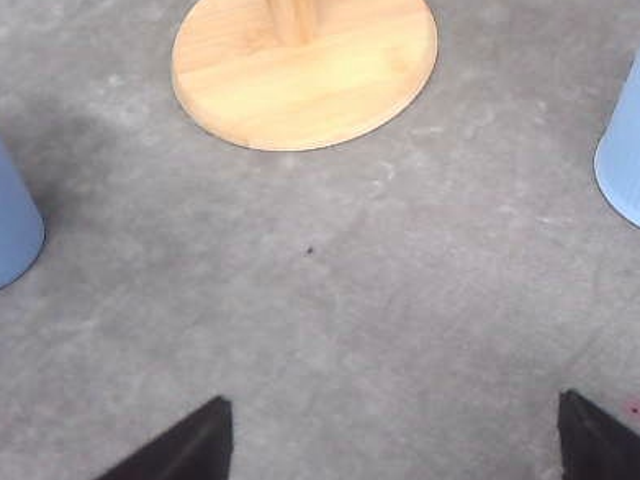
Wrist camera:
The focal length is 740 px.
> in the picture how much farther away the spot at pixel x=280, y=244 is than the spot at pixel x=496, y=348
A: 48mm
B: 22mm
A
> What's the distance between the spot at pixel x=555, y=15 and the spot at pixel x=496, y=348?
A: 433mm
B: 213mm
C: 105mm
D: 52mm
B
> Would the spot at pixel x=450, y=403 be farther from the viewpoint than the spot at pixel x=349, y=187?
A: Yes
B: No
B
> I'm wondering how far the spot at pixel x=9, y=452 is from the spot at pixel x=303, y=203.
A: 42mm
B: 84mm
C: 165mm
C
